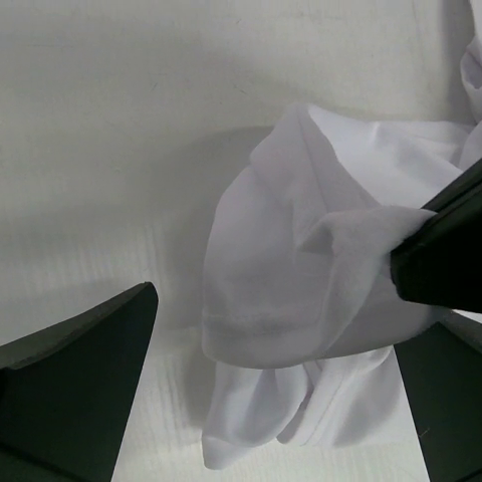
claw tip to the white cloth @ (332, 190) distance: 5.7cm
